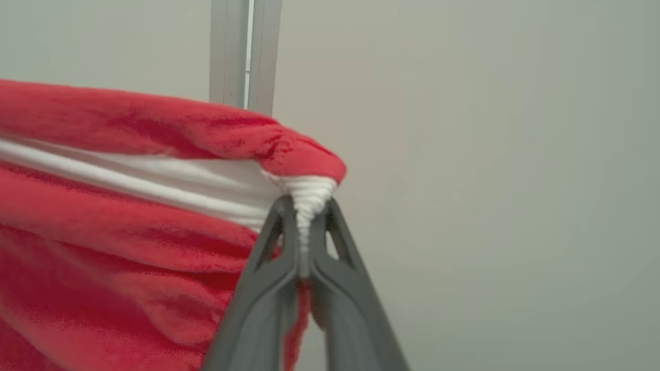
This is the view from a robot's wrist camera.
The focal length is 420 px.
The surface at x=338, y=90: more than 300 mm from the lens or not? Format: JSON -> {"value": true}
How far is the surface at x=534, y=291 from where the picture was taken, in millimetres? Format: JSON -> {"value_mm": 437}
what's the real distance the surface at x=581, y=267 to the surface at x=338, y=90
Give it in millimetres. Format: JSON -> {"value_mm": 286}
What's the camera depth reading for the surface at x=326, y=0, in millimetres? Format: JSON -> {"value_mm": 402}
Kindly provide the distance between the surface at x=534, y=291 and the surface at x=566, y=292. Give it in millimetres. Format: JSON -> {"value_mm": 28}
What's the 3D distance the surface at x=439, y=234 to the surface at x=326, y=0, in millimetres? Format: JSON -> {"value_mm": 257}
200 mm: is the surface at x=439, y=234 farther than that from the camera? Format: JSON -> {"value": true}
